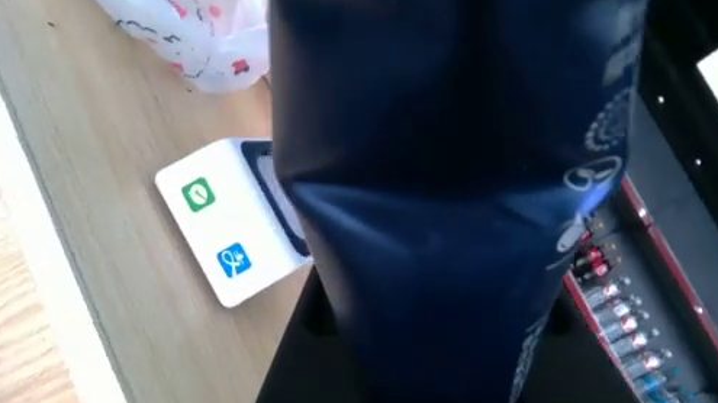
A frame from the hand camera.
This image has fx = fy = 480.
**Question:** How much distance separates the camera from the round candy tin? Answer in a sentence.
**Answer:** I don't see a round candy tin.

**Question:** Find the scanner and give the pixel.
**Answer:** (238, 234)

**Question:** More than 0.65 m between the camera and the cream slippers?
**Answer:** I don't see any cream slippers in this image.

